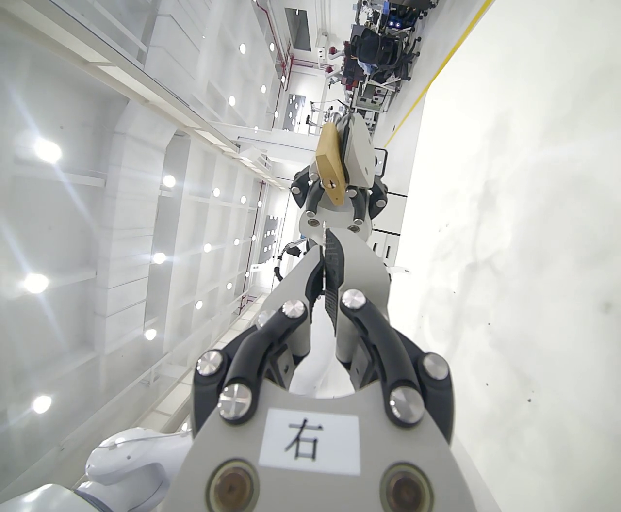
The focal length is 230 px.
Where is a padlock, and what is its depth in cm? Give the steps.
Position in the image: (331, 162)
Edge pixels: (316, 165), (341, 161)
Apparent size = √((341 − 316)² + (165 − 161)²) = 25 px
Real size ≈ 2.1 cm
Distance = focal length × real size ÷ apparent size = 230 × 2.1 ÷ 25 = 19.3 cm
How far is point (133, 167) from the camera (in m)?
3.362
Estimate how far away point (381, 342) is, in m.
0.080
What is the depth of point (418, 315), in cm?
43.1
